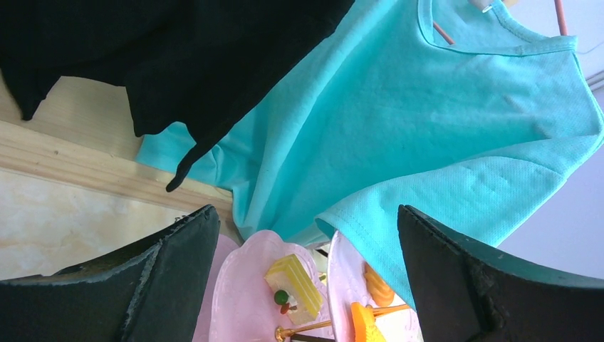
<question>What's the depth to the spot at pixel column 321, row 106?</question>
<answer>about 37.0 cm</answer>
<question>What's the depth to the spot at pixel column 208, row 213?</question>
<answer>about 13.3 cm</answer>
<question>What's the depth to the spot at pixel column 100, row 162?</question>
<answer>about 29.3 cm</answer>
<question>What's the depth to the spot at pixel column 103, row 48?</question>
<answer>about 25.8 cm</answer>
<question>What's the depth to the spot at pixel column 303, row 231?</question>
<answer>about 38.5 cm</answer>
